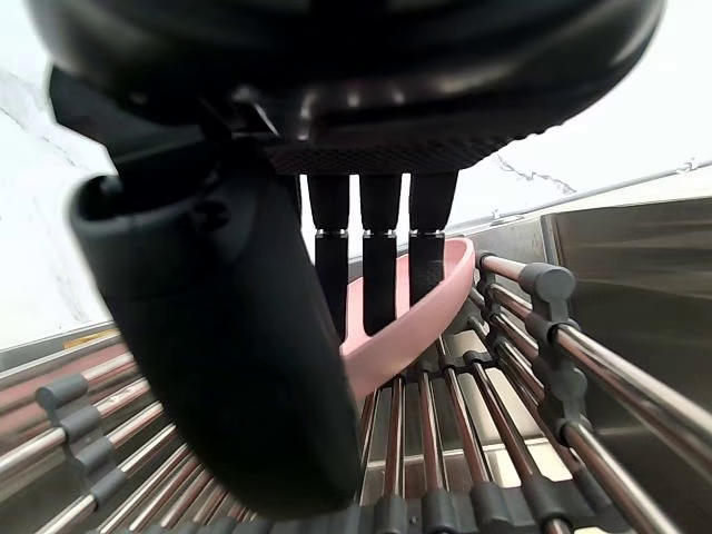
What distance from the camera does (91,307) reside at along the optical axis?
546mm

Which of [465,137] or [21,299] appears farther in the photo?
[21,299]

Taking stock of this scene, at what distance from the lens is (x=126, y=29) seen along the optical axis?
4.4 cm

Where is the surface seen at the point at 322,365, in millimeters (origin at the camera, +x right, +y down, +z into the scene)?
(-7, 18, 65)

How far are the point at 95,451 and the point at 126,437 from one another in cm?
1.2

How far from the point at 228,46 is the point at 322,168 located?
1.39 inches

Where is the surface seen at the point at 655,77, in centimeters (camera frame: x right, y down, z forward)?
(33.8, -22.1, 37.6)

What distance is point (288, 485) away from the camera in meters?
0.063

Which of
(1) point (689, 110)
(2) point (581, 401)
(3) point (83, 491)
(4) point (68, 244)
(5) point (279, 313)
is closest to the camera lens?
(5) point (279, 313)

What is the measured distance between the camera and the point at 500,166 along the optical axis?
0.416 metres

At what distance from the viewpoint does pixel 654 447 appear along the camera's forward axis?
0.154 metres

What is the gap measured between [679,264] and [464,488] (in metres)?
0.132

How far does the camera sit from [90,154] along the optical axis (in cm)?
51.2

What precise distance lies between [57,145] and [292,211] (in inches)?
26.54

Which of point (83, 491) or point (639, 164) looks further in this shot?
point (639, 164)

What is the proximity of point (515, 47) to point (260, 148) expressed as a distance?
0.044m

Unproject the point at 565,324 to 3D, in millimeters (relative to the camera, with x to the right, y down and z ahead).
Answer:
(59, 15, 97)

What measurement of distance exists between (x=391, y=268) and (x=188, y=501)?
0.416ft

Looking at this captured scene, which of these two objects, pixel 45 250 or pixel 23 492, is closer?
pixel 23 492

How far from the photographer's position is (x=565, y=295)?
98mm

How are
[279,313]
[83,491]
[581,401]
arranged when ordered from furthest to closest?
[83,491], [581,401], [279,313]

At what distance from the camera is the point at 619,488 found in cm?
7.2

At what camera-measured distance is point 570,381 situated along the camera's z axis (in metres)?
0.094
